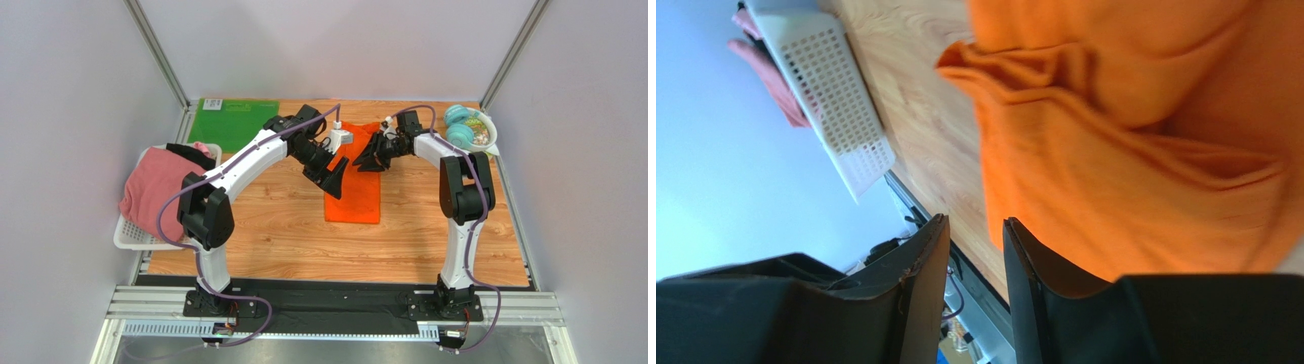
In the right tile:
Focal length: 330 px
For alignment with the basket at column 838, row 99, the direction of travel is left.
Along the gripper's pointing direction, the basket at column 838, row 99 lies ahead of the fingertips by 34 cm.
